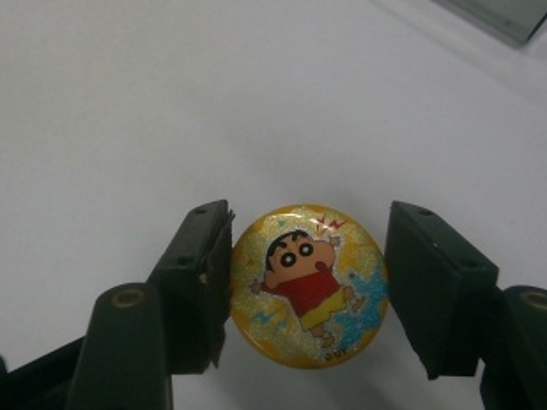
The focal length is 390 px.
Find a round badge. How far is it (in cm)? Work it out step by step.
Position in the image: (308, 267)
Edge pixels: (308, 205), (308, 366)
Span in pixels = 366 − 205 = 161 px
Actual span ≈ 3.6 cm
Depth = focal length × actual span ÷ span in pixels = 390 × 3.6 ÷ 161 = 8.7 cm
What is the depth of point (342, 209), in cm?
15.2
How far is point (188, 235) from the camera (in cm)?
8.1
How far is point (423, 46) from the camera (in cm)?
18.6
